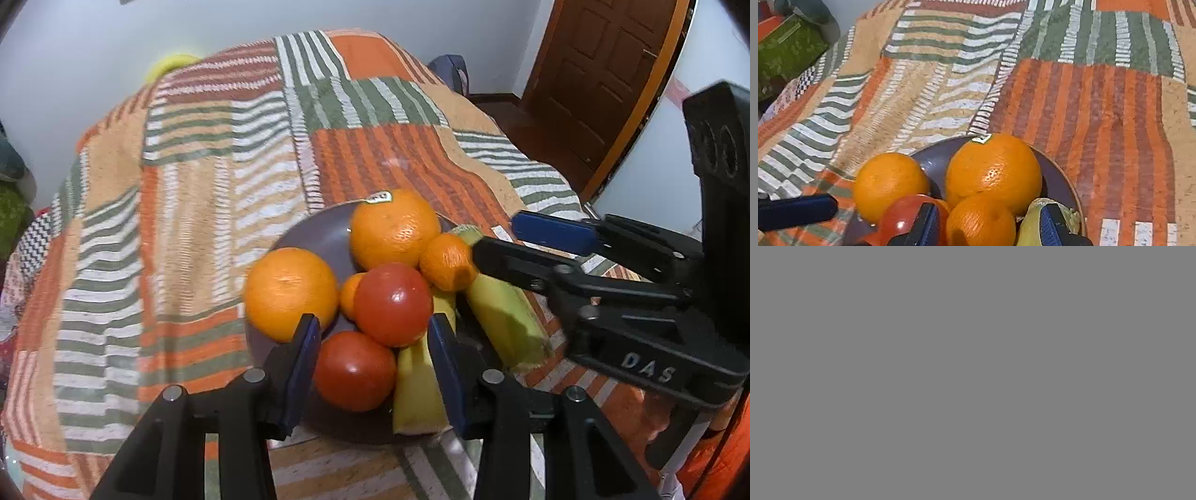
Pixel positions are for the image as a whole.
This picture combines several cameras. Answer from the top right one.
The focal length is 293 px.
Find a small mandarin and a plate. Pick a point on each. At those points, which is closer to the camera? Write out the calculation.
Small mandarin: at (980, 228), depth ≈ 14.2 cm
Plate: at (1059, 181), depth ≈ 20.1 cm
Compare the depths: 14.2 < 20.1
Closer: small mandarin
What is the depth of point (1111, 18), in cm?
33.8
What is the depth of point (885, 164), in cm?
21.6
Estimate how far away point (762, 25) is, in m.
1.032
